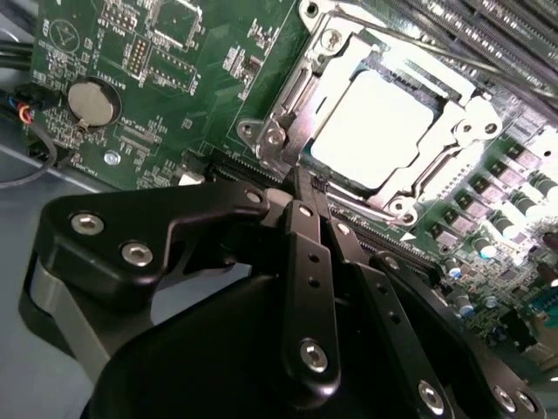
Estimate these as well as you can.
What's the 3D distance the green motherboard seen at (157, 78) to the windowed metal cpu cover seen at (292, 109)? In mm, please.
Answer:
61
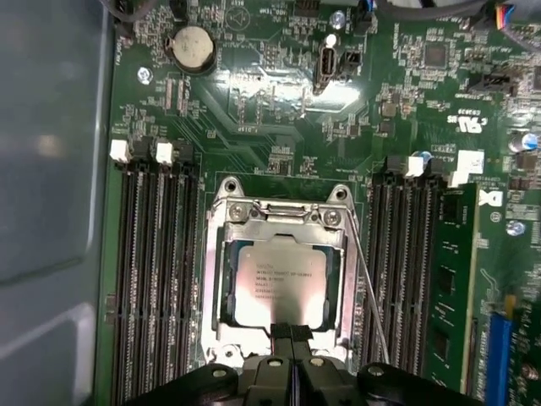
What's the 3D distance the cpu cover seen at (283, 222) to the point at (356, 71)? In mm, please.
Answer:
85
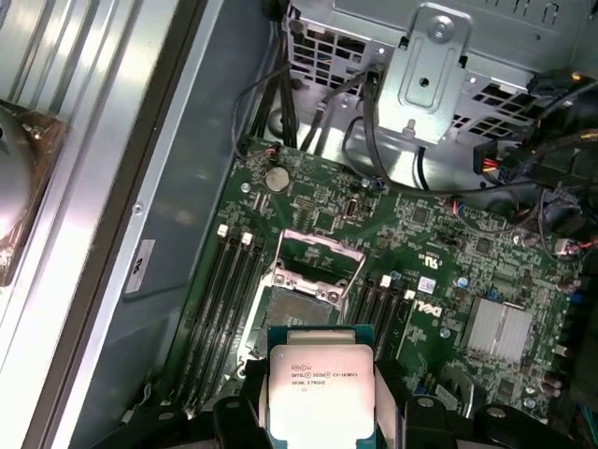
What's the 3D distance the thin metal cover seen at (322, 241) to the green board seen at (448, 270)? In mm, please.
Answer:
108
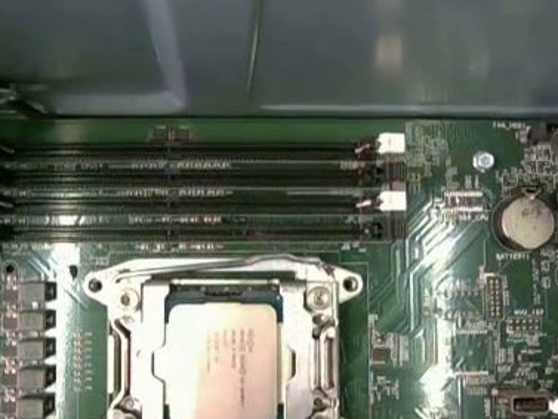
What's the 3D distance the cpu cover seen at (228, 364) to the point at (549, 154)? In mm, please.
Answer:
146
